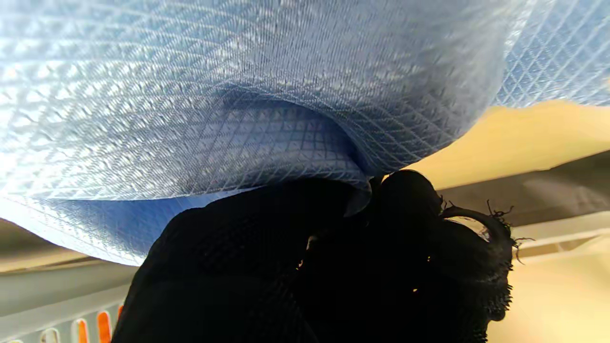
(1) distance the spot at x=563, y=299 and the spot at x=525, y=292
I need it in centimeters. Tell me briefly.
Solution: Taking depth into account, the spot at x=563, y=299 and the spot at x=525, y=292 are 5.3 cm apart.
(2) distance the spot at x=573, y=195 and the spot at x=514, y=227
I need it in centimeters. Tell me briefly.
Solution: Taking depth into account, the spot at x=573, y=195 and the spot at x=514, y=227 are 11.8 cm apart.
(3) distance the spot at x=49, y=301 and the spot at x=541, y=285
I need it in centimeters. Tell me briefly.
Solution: Taking depth into account, the spot at x=49, y=301 and the spot at x=541, y=285 are 61.2 cm apart.
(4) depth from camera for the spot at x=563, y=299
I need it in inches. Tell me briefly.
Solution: In this image, the depth of the spot at x=563, y=299 is roughly 15.8 in.
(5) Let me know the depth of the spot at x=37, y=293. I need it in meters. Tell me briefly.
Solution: In this image, the depth of the spot at x=37, y=293 is roughly 0.164 m.
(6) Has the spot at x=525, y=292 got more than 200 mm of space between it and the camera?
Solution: yes
